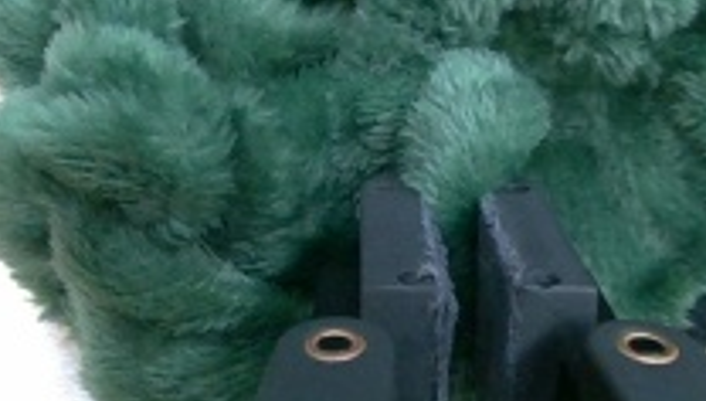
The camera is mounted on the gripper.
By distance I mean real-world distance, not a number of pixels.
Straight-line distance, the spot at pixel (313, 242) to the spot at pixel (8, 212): 44 mm.
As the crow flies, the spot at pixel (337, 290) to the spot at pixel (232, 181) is 28 mm.
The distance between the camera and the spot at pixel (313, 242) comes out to 94 mm.
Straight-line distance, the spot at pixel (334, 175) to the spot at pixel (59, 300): 51 mm.
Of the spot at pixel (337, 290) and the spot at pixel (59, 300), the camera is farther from the spot at pixel (59, 300).
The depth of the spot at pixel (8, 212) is 103 mm.
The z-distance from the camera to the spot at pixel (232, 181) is 104 mm.
